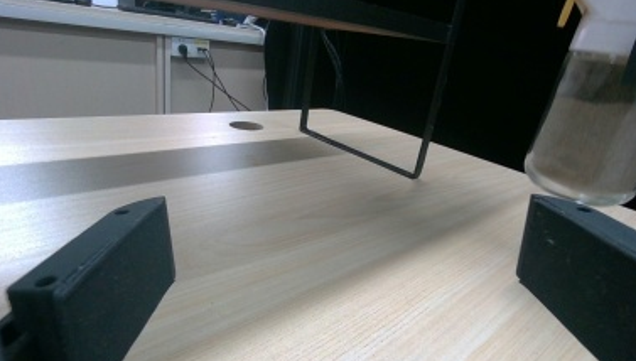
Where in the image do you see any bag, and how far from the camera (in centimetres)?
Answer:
not in this picture
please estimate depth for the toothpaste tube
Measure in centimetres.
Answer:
not in view
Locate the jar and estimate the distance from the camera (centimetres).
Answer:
599,130, 22.2 cm
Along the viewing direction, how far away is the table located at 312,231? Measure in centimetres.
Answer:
roughly 32.1 cm
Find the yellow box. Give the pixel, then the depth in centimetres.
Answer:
not in frame
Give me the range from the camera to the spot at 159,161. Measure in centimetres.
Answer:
roughly 43.2 cm
